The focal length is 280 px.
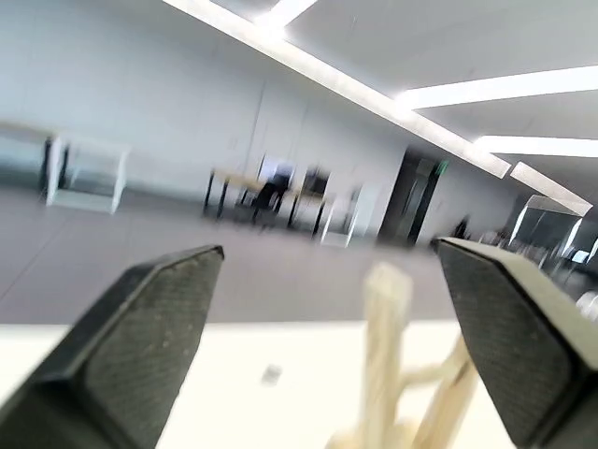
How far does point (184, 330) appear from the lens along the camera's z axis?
0.075 m

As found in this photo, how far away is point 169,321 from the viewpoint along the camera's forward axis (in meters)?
0.069

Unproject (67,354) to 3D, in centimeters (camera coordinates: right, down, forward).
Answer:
(-4.1, 2.0, 4.8)

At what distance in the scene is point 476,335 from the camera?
0.248ft

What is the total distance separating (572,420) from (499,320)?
22 millimetres

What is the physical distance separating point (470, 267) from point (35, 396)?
0.312ft

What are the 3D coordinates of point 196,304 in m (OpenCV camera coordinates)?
(-0.032, 0.019, 0.081)

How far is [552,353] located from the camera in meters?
0.054

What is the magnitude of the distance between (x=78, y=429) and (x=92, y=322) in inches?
0.71

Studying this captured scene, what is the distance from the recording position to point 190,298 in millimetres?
78

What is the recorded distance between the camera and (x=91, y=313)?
0.056m

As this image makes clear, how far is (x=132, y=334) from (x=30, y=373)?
0.016 meters

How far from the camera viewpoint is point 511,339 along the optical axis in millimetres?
63

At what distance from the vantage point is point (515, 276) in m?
0.064

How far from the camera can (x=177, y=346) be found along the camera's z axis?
0.072 metres

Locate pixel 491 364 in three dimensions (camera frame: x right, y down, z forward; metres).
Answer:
(0.046, 0.031, 0.071)
